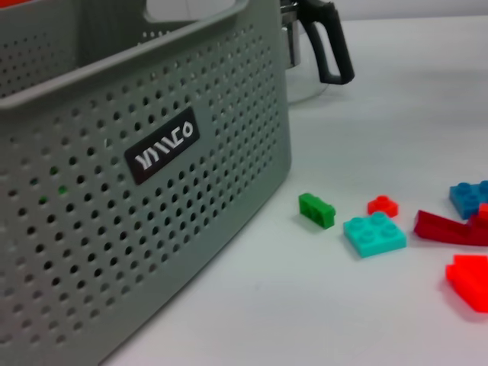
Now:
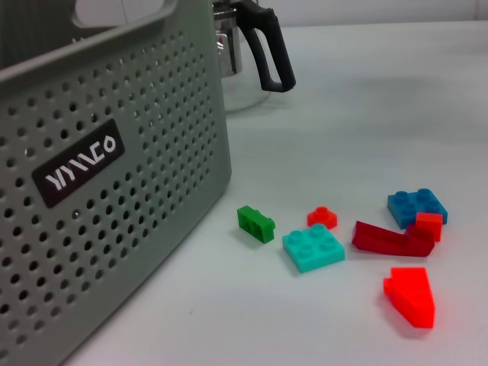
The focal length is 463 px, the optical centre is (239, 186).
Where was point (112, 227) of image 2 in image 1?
[187, 206]
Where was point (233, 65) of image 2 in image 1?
[292, 58]
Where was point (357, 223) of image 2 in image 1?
[419, 212]
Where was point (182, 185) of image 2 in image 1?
[248, 171]
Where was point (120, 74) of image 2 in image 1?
[198, 65]
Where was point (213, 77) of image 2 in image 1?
[278, 69]
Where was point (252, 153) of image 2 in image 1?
[310, 144]
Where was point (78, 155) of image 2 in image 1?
[162, 139]
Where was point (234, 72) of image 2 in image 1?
[292, 65]
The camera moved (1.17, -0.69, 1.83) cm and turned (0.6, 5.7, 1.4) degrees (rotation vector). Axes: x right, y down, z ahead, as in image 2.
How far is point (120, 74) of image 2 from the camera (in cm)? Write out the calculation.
In image 1: (198, 65)
Lens distortion: small
Corrected for the turn = (198, 65) rotated by (-0.6, -5.7, -1.4) degrees = (148, 70)
Shift in x = 148 - 120 = 28 px
Pixels from centre = 148 - 239 = -91 px
Depth = (focal length * move right - pixels from centre * move ahead) / shift = (463 * 1.17 - (-91) * 1.83) / 28 = (541.71 - (-166.53)) / 28 = 708.24 / 28 = 25.3 cm
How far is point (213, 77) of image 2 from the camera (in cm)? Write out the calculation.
In image 1: (278, 69)
Lens distortion: small
Corrected for the turn = (278, 69) rotated by (-0.6, -5.7, -1.4) degrees = (229, 74)
Shift in x = 229 - 213 = 16 px
Pixels from centre = 229 - 239 = -10 px
Depth = (focal length * move right - pixels from centre * move ahead) / shift = (463 * 1.17 - (-10) * 1.83) / 16 = (541.71 - (-18.3)) / 16 = 560.01 / 16 = 35.0 cm
